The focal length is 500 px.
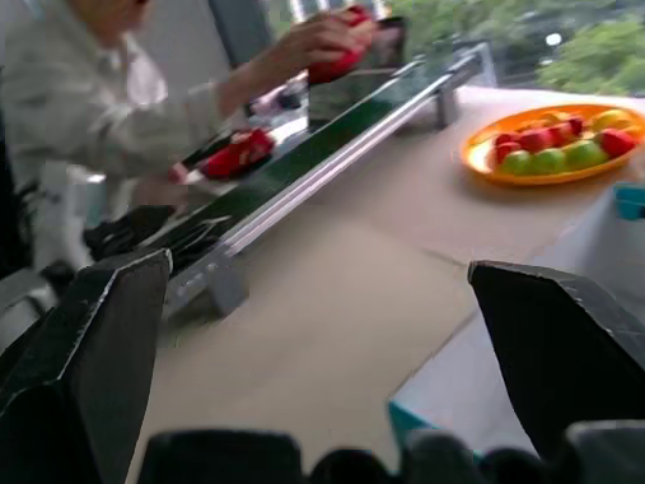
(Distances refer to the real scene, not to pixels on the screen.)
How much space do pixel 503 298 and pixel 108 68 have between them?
90.1 cm

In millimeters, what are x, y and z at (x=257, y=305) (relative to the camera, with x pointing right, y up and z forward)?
(-66, -64, 510)

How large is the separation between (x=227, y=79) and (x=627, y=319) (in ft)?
2.210

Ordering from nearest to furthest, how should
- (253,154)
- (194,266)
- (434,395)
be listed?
1. (434,395)
2. (194,266)
3. (253,154)

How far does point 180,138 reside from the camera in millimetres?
698

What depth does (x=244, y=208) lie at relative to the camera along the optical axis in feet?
1.879

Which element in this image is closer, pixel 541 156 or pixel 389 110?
pixel 541 156

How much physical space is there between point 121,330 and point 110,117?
28.94 inches

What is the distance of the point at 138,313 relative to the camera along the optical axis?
0.081 meters

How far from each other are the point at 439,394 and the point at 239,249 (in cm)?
30.1

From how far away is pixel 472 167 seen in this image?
60.0 centimetres

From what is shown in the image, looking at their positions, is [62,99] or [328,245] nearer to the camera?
[328,245]

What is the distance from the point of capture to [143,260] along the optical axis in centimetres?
9.0

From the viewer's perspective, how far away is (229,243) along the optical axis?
0.523 m

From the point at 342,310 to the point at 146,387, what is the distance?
391 mm

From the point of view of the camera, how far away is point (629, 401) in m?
0.065

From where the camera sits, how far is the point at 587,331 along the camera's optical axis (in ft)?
0.235

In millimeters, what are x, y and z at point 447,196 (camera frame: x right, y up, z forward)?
(142, 52, 588)

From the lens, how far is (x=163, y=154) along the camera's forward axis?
70.9cm

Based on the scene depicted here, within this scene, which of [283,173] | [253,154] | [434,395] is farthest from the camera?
[253,154]

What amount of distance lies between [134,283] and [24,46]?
89.5 cm

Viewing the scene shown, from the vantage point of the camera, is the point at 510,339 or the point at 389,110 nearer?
the point at 510,339

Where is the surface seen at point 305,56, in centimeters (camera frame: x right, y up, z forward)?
(-2.1, 23.3, 63.3)
